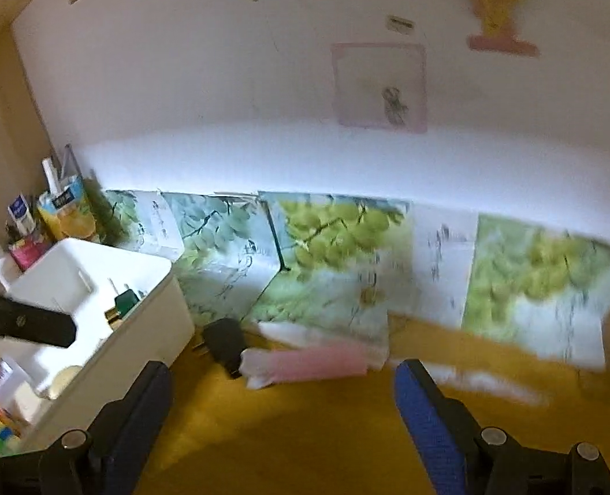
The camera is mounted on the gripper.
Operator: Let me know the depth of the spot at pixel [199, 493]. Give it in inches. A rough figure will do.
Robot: 8
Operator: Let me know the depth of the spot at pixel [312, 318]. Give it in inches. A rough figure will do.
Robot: 14
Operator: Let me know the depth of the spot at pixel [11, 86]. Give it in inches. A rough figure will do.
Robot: 15
